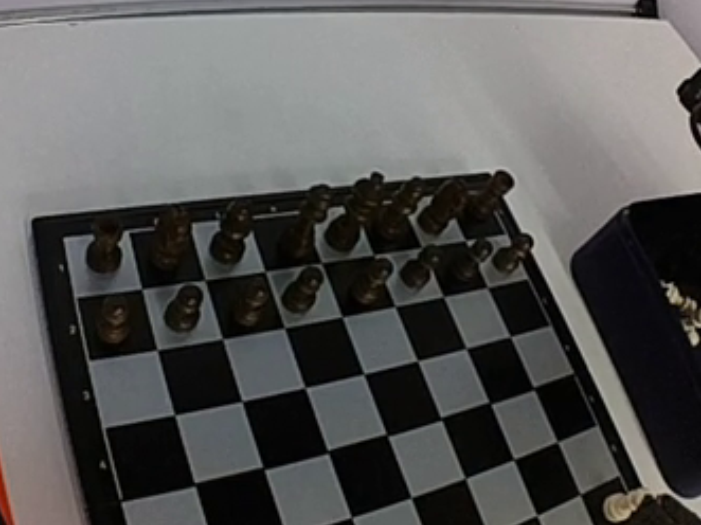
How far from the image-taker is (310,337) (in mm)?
350

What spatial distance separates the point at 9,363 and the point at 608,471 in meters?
0.313

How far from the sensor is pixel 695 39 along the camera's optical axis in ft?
2.400

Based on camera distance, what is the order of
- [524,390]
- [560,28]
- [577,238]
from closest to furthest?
[524,390] → [577,238] → [560,28]

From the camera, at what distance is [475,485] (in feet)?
1.119

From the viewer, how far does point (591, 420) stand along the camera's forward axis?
0.387 m

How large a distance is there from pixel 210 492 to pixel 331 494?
0.054m

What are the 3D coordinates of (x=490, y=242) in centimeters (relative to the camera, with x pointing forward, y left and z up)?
(42.8, -8.4, 1.1)

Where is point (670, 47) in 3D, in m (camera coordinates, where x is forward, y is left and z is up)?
(0.693, -0.343, 0.221)

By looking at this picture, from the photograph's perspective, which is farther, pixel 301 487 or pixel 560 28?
pixel 560 28

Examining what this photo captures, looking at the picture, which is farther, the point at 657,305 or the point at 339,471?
the point at 657,305

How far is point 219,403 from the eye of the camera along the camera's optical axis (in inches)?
12.47

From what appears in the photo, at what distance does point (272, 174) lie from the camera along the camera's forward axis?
414 millimetres

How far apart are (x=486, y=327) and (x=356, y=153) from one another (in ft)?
0.447

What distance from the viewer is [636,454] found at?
406 mm

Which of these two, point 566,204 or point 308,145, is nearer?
point 308,145

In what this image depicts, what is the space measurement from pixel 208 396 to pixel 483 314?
162mm

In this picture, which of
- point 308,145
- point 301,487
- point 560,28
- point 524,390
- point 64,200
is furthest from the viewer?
point 560,28

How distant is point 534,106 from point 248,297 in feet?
1.033

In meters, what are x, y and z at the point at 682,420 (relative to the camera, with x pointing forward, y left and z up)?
(0.390, -0.195, -0.096)

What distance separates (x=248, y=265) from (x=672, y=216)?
0.292m

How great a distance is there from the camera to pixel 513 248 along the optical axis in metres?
0.408

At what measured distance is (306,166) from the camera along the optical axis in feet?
1.399
